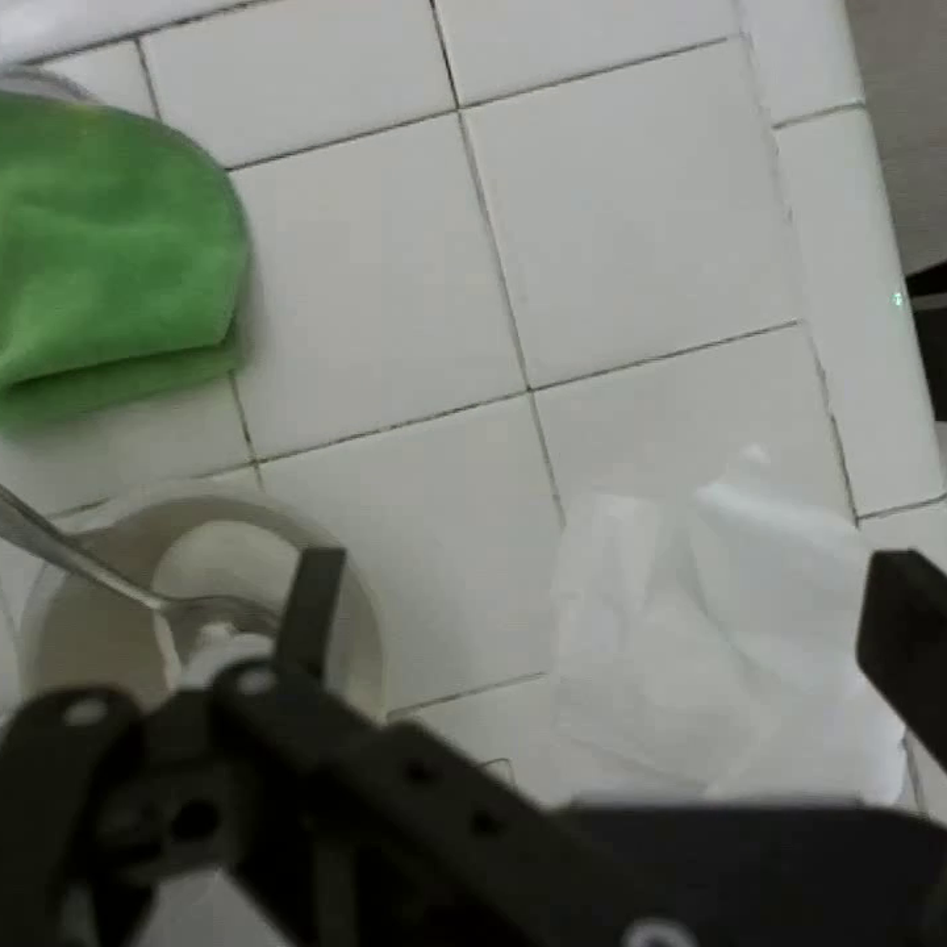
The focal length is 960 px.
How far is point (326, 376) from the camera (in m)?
0.38
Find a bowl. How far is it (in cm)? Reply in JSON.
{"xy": [62, 645], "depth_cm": 33.8}
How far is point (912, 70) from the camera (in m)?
1.31
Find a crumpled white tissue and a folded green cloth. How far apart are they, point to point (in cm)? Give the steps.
Crumpled white tissue: pixel (700, 631), depth ≈ 34.3 cm
Folded green cloth: pixel (88, 250), depth ≈ 35.0 cm
Gap in the image plane ≈ 25.9 cm
Depth gap = 35.0 - 34.3 = 0.7 cm
Distance = √(gap in the image plane² + depth gap²) = √(25.9² + 0.7²) = 25.9 cm
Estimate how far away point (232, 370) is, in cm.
37.6
